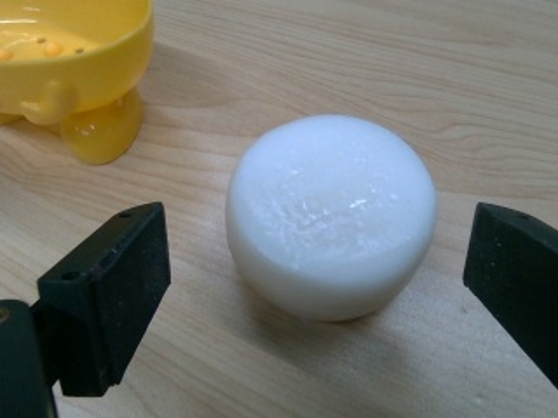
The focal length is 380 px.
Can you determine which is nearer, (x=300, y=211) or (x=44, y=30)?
(x=300, y=211)

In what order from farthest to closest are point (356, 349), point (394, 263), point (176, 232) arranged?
1. point (176, 232)
2. point (356, 349)
3. point (394, 263)

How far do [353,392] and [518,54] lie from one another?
0.19 meters

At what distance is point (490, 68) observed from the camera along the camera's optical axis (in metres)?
0.19

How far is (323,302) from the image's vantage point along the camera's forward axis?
105mm

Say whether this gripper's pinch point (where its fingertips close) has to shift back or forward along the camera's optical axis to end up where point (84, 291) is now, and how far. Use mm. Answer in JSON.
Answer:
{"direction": "back", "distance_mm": 51}

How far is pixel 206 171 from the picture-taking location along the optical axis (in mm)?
161

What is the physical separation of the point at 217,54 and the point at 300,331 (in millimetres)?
149

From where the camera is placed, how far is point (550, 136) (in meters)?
0.17

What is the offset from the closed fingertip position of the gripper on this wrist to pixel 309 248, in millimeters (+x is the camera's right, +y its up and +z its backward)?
(-2, -4, 9)

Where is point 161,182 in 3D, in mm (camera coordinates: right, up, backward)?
(-49, 11, -159)

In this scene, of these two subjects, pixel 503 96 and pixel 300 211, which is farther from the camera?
pixel 503 96

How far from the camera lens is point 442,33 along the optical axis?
209mm

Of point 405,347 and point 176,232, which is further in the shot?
point 176,232

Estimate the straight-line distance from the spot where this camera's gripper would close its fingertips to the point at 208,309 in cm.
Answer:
4.9

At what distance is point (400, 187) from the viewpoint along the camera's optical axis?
0.11 metres

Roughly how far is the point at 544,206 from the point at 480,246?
0.291 feet

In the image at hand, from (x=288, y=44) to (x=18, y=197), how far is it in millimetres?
149

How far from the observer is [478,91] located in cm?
18.5

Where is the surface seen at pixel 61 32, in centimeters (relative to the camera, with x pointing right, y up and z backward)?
(-9.9, 8.1, -17.3)

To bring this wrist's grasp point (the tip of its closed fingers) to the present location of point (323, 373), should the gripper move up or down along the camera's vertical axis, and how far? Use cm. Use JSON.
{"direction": "down", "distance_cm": 4.6}

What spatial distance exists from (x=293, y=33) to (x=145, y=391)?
18.6 centimetres

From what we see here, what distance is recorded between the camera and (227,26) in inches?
8.41

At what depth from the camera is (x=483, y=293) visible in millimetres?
86

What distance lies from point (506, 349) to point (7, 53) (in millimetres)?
229

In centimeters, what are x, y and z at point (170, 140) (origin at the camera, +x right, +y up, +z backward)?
(-4.9, 3.1, -17.1)

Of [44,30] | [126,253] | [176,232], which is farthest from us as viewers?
[44,30]
